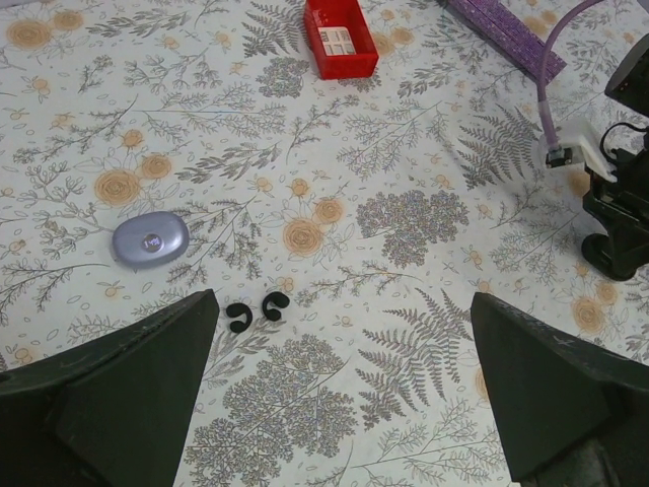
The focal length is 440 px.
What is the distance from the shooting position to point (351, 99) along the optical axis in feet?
1.690

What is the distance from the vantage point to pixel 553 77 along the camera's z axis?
567 millimetres

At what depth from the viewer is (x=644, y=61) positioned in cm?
33.5

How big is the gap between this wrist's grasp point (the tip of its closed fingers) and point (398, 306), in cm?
29.2

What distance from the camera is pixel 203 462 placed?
0.352 metres

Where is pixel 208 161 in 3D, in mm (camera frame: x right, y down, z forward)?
(-117, -83, 452)

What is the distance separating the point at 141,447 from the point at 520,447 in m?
0.090

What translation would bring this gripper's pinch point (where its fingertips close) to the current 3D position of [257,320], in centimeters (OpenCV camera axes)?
(-6.7, 4.9, 25.2)

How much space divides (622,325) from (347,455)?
13.47 inches

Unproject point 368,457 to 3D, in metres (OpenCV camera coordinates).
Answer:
(0.039, 0.186, 0.374)

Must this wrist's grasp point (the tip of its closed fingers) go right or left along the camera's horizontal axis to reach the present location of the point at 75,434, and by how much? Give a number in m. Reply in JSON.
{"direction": "left", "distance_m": 0.049}

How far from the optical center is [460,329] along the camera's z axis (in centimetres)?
43.2

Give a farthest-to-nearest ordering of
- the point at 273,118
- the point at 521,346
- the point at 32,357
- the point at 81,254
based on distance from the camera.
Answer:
the point at 273,118
the point at 81,254
the point at 32,357
the point at 521,346

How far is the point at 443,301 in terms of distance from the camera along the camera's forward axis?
44.0cm

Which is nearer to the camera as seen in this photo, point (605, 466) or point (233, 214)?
point (605, 466)

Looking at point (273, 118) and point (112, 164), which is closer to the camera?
point (112, 164)

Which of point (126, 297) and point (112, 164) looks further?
point (112, 164)

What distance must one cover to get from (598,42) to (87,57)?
0.703 metres

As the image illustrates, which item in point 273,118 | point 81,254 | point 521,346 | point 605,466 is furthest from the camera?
point 273,118

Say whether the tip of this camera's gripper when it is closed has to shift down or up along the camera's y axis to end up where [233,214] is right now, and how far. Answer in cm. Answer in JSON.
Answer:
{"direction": "up", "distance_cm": 4.9}

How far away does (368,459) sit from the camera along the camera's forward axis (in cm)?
37.3

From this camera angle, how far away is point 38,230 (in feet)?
1.303

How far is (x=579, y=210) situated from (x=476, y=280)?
0.598 feet

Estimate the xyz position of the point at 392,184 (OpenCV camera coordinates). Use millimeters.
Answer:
(77, -66, 481)

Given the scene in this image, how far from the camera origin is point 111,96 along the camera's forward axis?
45.9 cm

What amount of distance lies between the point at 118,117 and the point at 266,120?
0.149m

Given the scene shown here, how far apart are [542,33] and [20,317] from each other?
0.728 m
